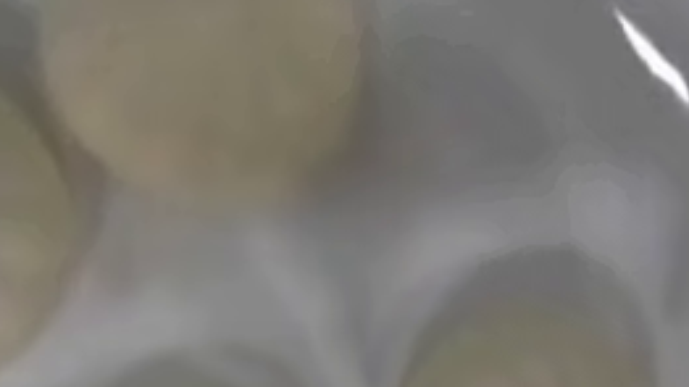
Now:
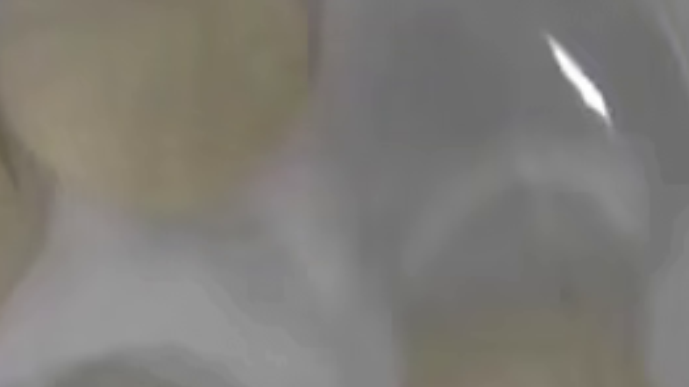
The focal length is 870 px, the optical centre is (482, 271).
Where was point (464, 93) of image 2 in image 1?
[521, 74]
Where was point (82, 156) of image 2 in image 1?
[133, 150]
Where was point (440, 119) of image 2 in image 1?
[497, 102]
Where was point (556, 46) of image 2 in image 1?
[620, 15]
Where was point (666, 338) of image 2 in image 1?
out of view
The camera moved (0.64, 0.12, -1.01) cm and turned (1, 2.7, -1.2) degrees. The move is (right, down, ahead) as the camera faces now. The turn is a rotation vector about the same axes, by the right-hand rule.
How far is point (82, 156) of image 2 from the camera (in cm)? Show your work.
Match in image 1: (133, 150)
Lens distortion: small
Corrected for the turn = (133, 150) rotated by (-1, -2.7, 1.2) degrees = (88, 155)
Shift in x = 88 - 82 = 6 px, too small to triangulate
Estimated depth ≈ 22.6 cm
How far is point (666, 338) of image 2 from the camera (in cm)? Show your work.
Match in image 1: out of view, so can't triangulate
Estimated depth ≈ 29.5 cm
